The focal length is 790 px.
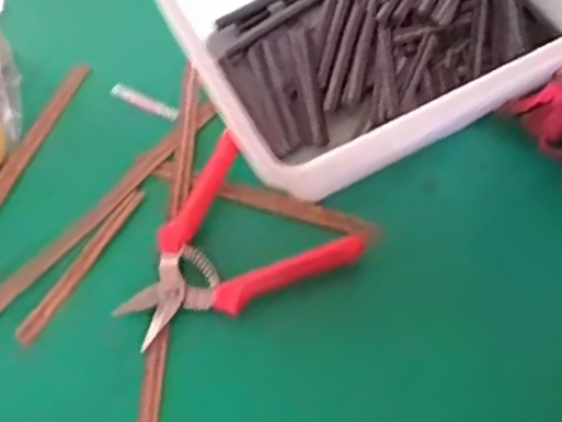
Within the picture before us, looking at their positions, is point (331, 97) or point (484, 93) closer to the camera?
point (484, 93)

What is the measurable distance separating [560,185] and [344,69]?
16.6 cm

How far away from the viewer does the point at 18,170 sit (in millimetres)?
548

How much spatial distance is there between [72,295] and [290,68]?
0.213 meters

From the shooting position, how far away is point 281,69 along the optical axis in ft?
1.818

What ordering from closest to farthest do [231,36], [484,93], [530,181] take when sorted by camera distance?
[484,93], [530,181], [231,36]

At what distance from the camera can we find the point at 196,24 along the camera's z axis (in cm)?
57.5

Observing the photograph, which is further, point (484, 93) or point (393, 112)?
point (393, 112)

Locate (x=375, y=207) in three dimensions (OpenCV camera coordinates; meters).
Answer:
(0.061, -0.002, 0.505)

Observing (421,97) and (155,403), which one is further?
(421,97)

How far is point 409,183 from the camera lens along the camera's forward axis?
50.6cm

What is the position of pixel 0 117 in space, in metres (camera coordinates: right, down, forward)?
(-0.194, -0.065, 0.548)

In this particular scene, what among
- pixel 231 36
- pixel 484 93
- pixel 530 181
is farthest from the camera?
pixel 231 36

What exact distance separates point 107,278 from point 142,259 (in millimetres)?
25

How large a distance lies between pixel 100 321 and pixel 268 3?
0.262 m

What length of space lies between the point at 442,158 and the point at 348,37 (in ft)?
0.385

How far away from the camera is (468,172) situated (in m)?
0.506

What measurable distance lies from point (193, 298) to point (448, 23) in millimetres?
263

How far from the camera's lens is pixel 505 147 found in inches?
19.97

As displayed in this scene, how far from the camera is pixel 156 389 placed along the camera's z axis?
47.4 centimetres

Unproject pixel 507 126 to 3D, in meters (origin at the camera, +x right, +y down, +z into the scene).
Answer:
(0.150, -0.056, 0.511)

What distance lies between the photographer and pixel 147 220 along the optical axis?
52.3cm

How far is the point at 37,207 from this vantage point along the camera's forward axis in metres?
0.534
